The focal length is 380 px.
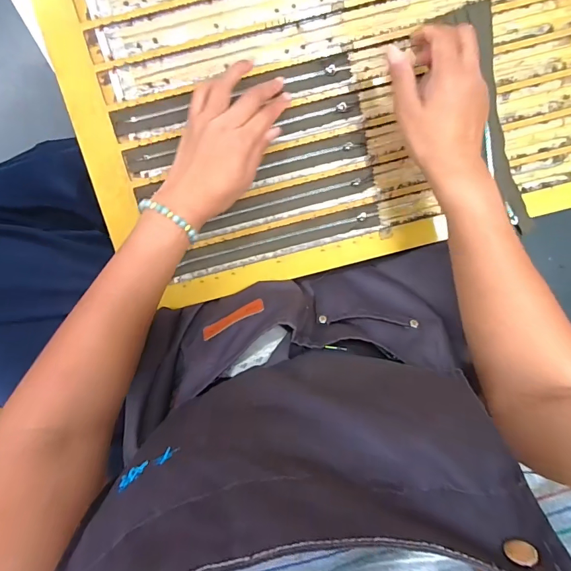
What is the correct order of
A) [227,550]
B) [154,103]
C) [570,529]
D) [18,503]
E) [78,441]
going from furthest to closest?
[154,103] → [78,441] → [18,503] → [570,529] → [227,550]

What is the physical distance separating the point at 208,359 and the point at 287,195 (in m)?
0.190

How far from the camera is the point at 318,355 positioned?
0.373 m

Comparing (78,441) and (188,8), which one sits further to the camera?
(188,8)

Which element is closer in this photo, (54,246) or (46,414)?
(46,414)

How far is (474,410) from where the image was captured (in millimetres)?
245

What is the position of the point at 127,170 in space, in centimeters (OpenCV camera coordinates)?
(-17.1, -12.6, 39.4)

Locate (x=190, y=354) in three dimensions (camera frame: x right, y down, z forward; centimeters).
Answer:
(-9.8, 6.6, 40.2)

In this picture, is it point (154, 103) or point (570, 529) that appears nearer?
point (570, 529)

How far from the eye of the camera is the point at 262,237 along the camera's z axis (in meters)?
0.434

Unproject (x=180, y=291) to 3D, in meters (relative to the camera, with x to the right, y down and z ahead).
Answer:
(-0.120, 0.002, 0.439)

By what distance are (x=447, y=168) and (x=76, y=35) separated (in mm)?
385

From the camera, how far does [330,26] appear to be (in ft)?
1.215

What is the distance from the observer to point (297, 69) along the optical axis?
376mm

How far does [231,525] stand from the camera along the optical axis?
18.2cm

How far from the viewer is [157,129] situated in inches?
15.17

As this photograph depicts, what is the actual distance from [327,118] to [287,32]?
0.321 feet

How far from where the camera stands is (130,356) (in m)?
0.339

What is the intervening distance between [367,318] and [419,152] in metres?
0.178

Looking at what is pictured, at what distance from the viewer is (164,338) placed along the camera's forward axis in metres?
0.411

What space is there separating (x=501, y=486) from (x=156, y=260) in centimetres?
27.9

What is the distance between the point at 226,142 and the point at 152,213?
0.093 metres

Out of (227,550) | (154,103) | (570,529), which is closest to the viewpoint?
(227,550)
